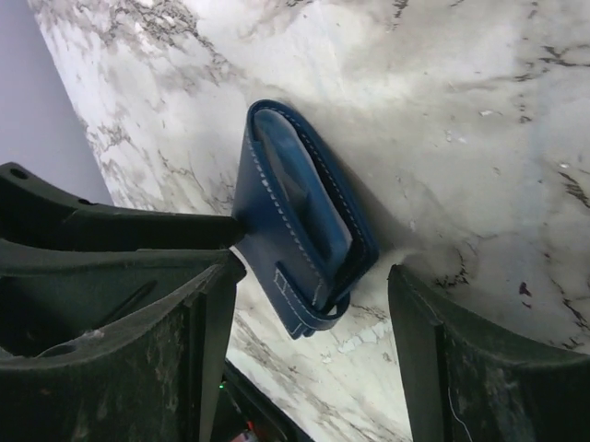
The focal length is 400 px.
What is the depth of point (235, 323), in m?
0.332
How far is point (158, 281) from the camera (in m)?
0.161
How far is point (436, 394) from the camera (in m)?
0.088
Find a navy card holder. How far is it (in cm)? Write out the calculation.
Pixel: (306, 248)
Opposite edges: (245, 128), (343, 312)
Apparent size = √((343 − 245)² + (312 − 128)²) = 208 px
Physical size ≈ 8.5 cm
Depth = focal length × physical size ÷ apparent size = 400 × 8.5 ÷ 208 = 16.3 cm
